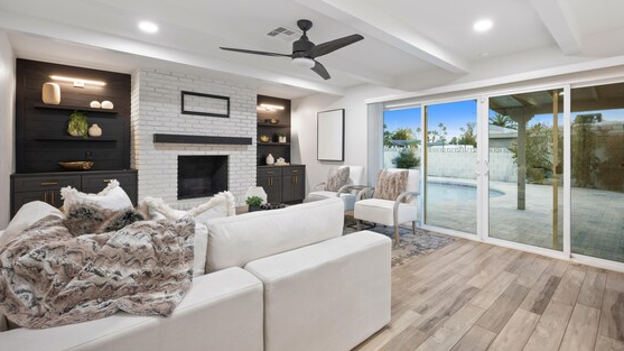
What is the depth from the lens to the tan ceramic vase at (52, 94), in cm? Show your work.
Opposite edges: (51, 81), (51, 105)
Physical size across the line of sight ≈ 31.4 cm
Apparent size = 105 - 81 = 24 px
Focal length ≈ 300 px
Depth = focal length · physical size / apparent size = 300 · 31.4 / 24 = 392.5 cm
